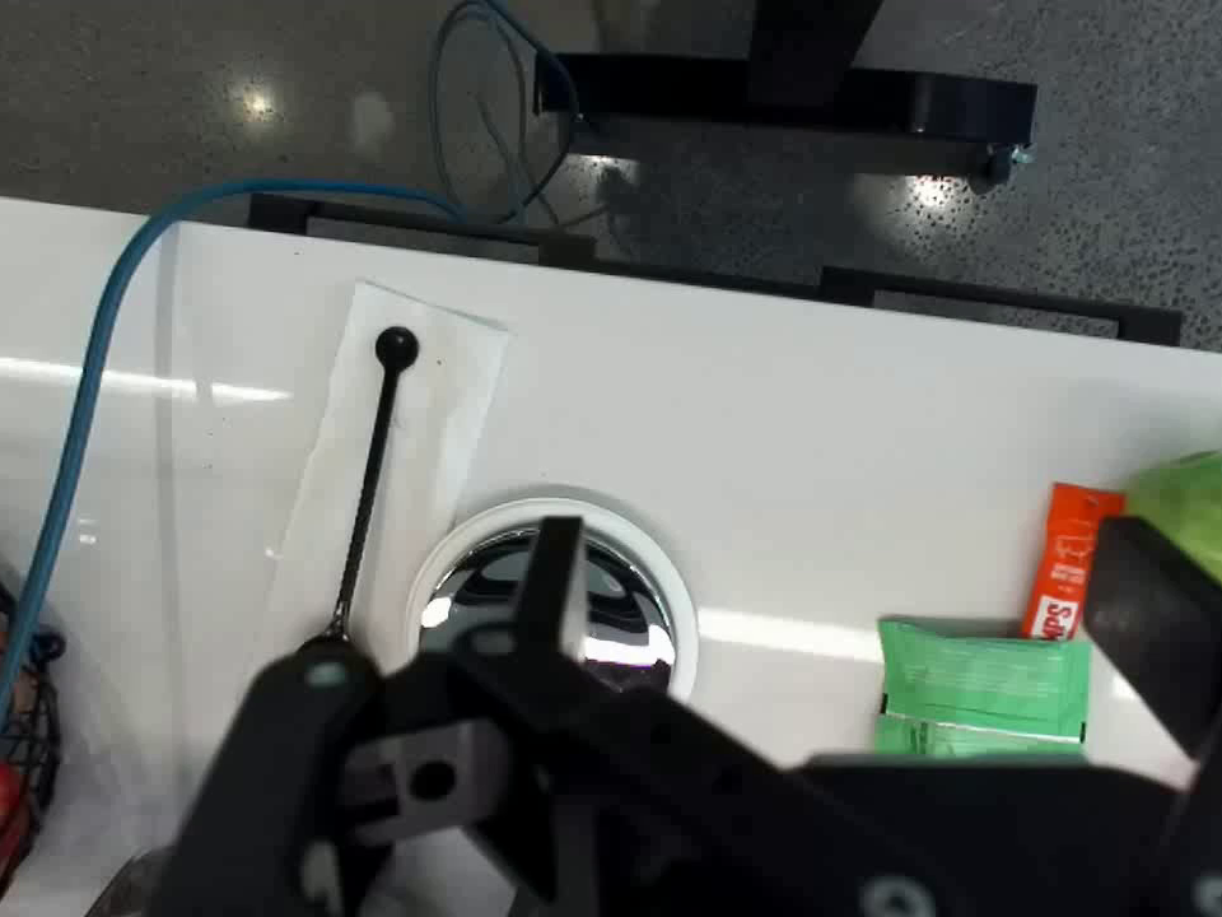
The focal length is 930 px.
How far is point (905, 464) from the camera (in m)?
0.467
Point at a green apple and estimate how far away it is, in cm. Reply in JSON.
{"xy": [1213, 498], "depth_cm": 40.1}
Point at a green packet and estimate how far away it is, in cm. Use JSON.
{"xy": [982, 696], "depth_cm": 45.0}
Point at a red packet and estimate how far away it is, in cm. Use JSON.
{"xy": [1060, 609], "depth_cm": 45.7}
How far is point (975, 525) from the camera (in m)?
0.468
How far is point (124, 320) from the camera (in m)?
0.482
